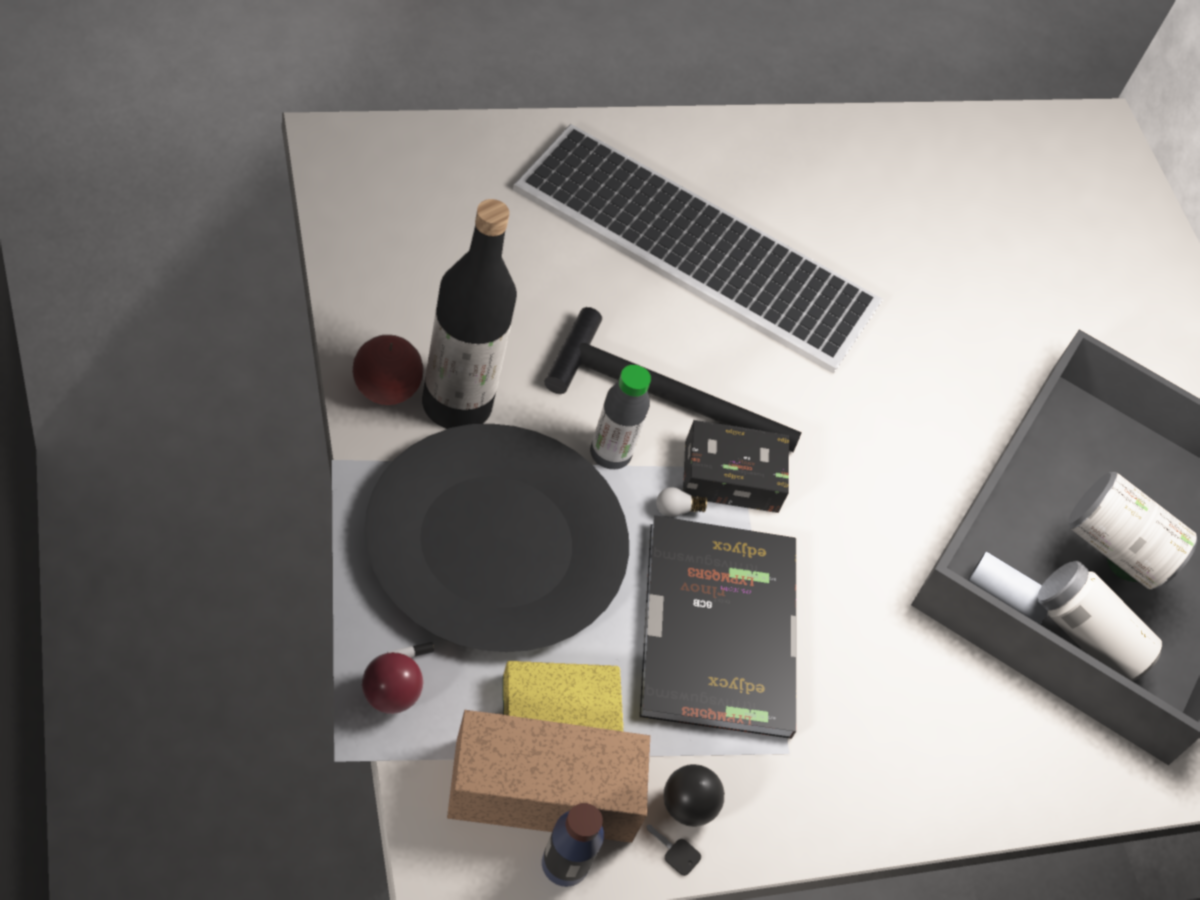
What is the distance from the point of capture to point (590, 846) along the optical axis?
142.8 centimetres

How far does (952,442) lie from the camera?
6.106 ft

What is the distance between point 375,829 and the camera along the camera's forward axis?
7.222 ft

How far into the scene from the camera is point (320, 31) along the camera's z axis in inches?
119.21

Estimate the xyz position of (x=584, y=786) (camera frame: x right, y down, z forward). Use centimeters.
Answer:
(-1.4, 29.9, 147.6)

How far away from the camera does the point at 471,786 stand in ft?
4.78

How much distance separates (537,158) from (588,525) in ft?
1.71

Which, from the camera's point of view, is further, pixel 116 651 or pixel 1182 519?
pixel 116 651

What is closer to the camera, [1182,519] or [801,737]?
[801,737]

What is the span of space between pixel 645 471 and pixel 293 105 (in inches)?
56.47

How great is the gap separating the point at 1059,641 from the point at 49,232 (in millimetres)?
1762

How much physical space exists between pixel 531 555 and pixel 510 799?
29.3 centimetres

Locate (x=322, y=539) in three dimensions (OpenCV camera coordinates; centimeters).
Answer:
(-40.6, 13.1, 243.4)

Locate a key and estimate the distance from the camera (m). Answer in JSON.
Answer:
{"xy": [678, 853], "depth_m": 1.525}

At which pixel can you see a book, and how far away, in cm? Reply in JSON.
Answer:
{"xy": [720, 628], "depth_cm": 164.9}

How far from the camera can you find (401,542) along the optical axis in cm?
164.8

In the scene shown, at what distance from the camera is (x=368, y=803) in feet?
7.28

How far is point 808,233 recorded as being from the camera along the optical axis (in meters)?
2.00

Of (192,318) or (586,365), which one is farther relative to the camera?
(192,318)
